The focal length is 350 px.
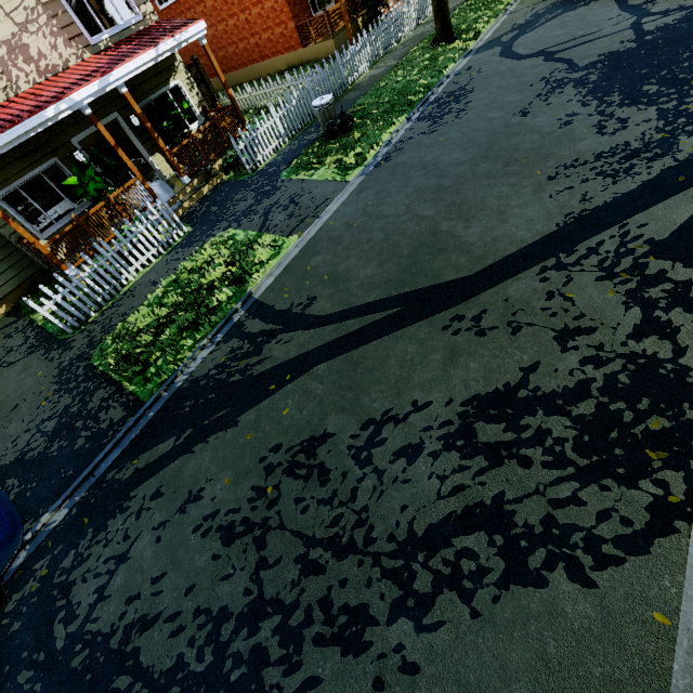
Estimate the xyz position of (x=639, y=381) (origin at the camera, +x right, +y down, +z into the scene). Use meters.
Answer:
(3.04, 0.37, 3.60)

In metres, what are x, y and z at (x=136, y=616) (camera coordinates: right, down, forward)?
(-2.33, 3.00, 3.85)

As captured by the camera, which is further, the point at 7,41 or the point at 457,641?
the point at 7,41

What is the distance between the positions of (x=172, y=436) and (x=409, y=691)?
14.2 ft

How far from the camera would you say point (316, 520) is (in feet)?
12.6

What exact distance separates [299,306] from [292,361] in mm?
1242

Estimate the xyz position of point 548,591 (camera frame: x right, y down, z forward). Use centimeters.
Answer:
(166, 202, 285)

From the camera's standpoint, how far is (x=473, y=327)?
185 inches

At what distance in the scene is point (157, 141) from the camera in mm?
10367

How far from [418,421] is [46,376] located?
823 centimetres

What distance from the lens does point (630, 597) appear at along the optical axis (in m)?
2.68

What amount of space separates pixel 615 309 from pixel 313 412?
398 cm

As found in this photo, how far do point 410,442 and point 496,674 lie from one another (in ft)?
6.54

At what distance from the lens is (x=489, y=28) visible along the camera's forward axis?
1249 centimetres

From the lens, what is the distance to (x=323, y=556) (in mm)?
3584

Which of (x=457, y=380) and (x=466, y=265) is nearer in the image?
(x=457, y=380)

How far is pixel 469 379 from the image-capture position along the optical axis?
4.26 m

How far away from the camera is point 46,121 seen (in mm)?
8305

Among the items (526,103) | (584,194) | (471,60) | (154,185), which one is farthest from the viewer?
(154,185)

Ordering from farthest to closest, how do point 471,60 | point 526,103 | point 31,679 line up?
point 471,60
point 526,103
point 31,679

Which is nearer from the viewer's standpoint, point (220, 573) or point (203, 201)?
point (220, 573)

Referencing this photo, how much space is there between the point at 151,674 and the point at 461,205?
308 inches

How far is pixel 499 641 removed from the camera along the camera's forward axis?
9.07ft
